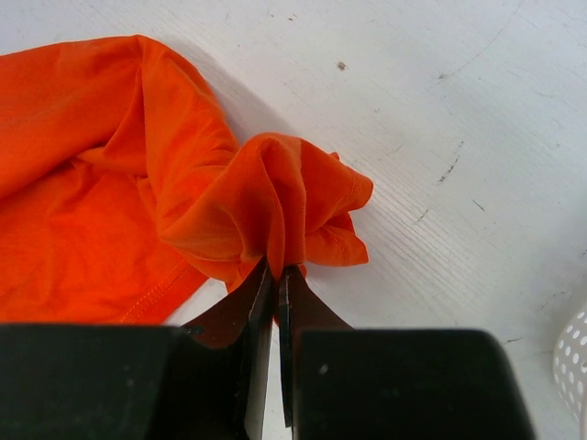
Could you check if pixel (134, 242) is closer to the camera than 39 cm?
yes
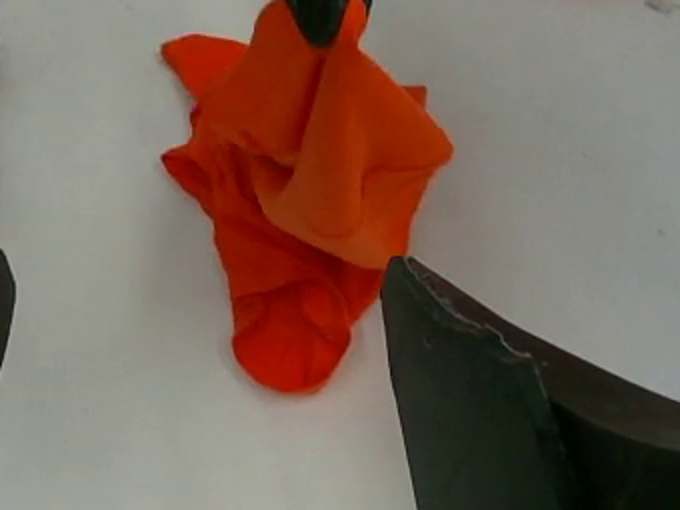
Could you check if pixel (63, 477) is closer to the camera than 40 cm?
no
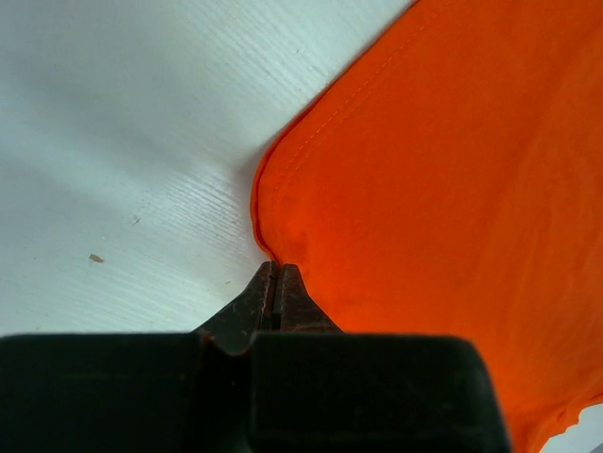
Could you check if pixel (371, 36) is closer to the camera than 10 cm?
no
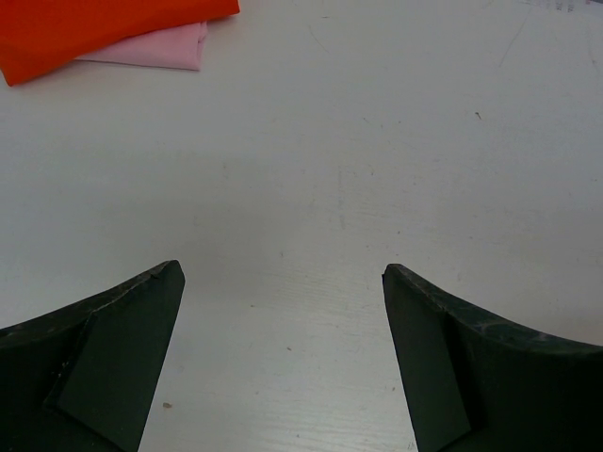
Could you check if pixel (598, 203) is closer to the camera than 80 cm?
yes
